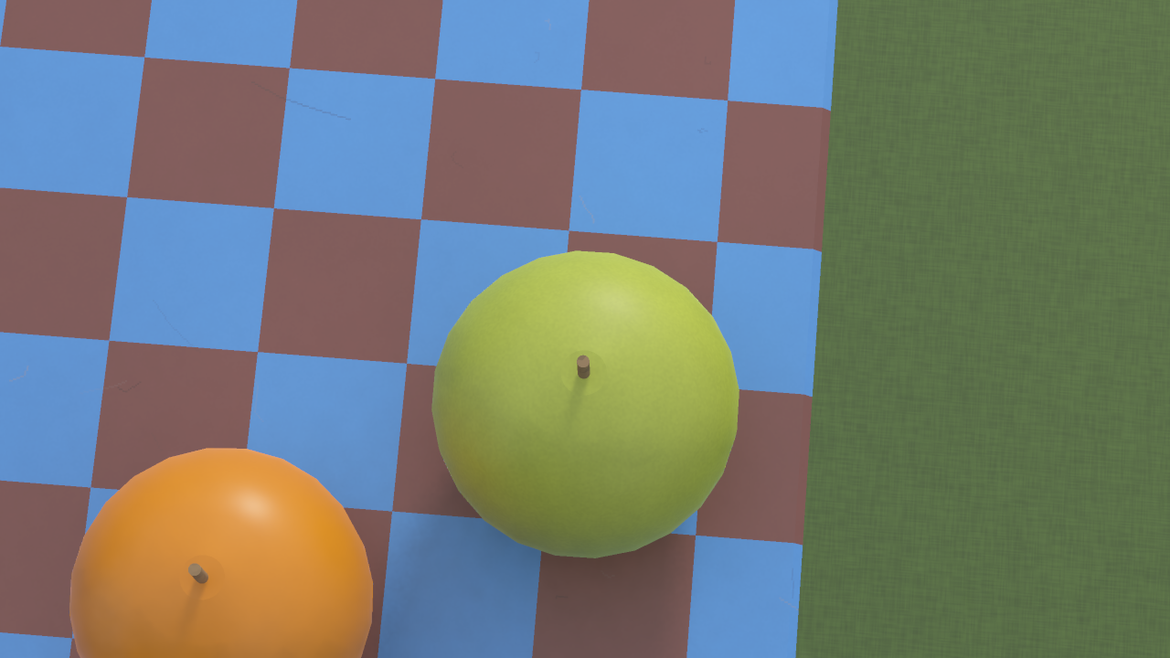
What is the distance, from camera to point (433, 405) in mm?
586

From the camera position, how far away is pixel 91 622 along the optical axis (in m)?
0.56

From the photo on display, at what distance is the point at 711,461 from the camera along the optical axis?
0.58m

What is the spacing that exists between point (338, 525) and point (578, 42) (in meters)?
0.13

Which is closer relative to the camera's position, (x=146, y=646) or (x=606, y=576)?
(x=146, y=646)

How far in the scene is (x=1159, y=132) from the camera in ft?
5.07

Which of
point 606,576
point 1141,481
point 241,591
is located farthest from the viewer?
point 1141,481

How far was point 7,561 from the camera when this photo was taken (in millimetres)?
616

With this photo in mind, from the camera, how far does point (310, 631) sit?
56.2 centimetres

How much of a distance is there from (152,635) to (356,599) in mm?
43

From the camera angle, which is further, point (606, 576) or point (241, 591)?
point (606, 576)

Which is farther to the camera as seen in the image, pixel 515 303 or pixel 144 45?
pixel 144 45

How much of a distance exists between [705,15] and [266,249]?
11.3 centimetres

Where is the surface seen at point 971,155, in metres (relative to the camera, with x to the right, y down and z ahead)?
(0.212, -0.095, 1.545)

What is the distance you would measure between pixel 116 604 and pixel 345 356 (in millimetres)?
91

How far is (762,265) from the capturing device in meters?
0.63

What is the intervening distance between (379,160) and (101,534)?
0.12 m

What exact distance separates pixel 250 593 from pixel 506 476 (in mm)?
56

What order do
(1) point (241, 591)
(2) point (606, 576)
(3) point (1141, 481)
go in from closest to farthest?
(1) point (241, 591)
(2) point (606, 576)
(3) point (1141, 481)

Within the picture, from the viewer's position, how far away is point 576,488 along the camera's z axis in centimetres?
56.5

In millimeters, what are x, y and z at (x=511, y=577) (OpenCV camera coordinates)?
(-16, 54, 613)

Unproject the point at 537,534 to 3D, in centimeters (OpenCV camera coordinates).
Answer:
(-1.0, 4.2, 57.7)

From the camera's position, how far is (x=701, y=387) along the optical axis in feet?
1.87
